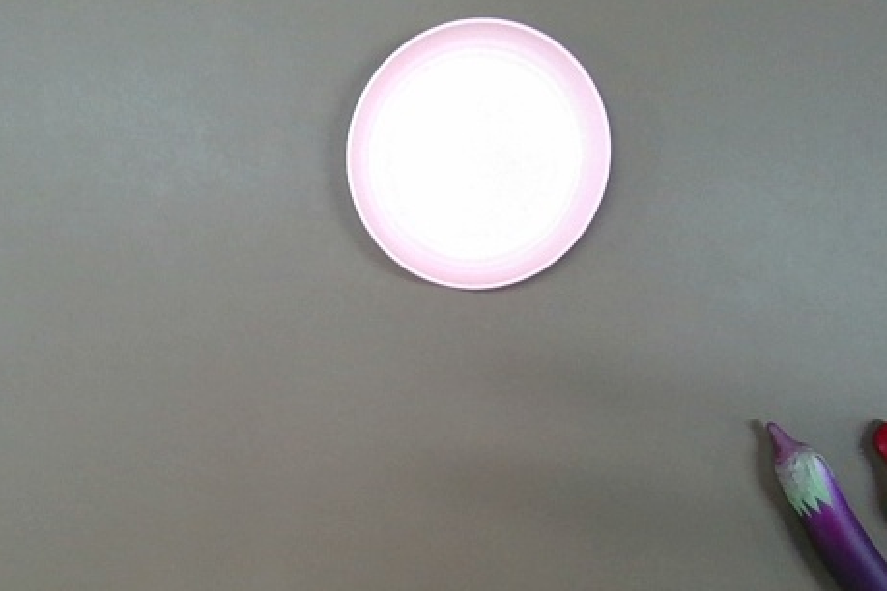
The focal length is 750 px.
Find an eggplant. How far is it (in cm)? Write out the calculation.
Location: (853, 562)
Edge pixels: (824, 563), (864, 533)
Span in the image = sqrt((864 - 824)^2 + (563 - 533)^2) = 50 px
Real span ≈ 3.9 cm
Depth = focal length * real span / span in the image = 750 * 3.9 / 50 = 58.5 cm
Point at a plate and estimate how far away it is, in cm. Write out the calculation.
Location: (480, 134)
Edge pixels: (383, 248), (573, 58)
Span in the image = sqrt((573 - 383)^2 + (248 - 58)^2) = 269 px
Real span ≈ 19.7 cm
Depth = focal length * real span / span in the image = 750 * 19.7 / 269 = 54.9 cm
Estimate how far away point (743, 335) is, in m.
0.60
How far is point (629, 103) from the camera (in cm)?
57.6
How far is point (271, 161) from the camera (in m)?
0.60
